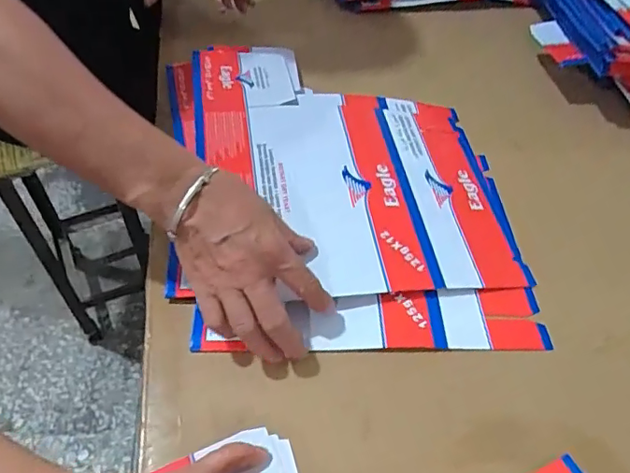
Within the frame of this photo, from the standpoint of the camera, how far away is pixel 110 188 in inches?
14.84

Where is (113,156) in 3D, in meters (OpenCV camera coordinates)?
(-0.140, -0.056, 0.363)

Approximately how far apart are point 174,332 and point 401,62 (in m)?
0.460

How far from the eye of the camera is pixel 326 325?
0.425 meters

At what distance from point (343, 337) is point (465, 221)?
175 mm

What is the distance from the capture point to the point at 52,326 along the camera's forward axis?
1187 millimetres

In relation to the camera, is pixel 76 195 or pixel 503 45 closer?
pixel 503 45

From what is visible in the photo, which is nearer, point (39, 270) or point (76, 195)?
point (39, 270)

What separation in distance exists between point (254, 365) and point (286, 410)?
43 millimetres

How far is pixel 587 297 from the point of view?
0.469 meters

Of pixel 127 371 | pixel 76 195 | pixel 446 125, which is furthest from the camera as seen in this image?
pixel 76 195

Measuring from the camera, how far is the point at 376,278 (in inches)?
17.42

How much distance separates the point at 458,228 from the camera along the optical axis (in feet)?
1.602

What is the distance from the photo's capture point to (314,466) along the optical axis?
36.3 cm

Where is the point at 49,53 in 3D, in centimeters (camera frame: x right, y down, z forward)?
(-18.2, -12.5, 35.6)

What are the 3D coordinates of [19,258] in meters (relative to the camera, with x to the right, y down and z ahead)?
(-0.719, 0.053, 1.266)

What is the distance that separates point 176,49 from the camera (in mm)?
712

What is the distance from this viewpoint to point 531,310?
0.448 meters

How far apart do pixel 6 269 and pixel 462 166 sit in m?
1.150

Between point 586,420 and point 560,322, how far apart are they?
0.085m

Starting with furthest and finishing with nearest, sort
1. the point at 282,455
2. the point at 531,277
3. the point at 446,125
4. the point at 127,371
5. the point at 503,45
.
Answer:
1. the point at 127,371
2. the point at 503,45
3. the point at 446,125
4. the point at 531,277
5. the point at 282,455

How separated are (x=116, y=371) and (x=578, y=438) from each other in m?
0.984
